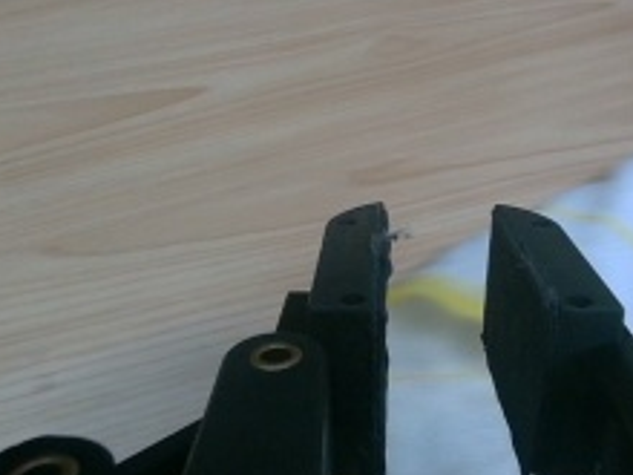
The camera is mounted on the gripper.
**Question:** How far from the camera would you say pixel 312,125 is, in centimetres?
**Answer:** 21.0 cm

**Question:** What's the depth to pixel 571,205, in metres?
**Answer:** 0.193 m

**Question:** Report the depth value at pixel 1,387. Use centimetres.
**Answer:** 15.8 cm

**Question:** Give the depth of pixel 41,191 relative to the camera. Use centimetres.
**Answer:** 19.3 cm

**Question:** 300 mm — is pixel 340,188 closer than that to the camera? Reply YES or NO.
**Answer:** YES

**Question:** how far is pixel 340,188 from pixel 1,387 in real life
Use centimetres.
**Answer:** 10.5 cm

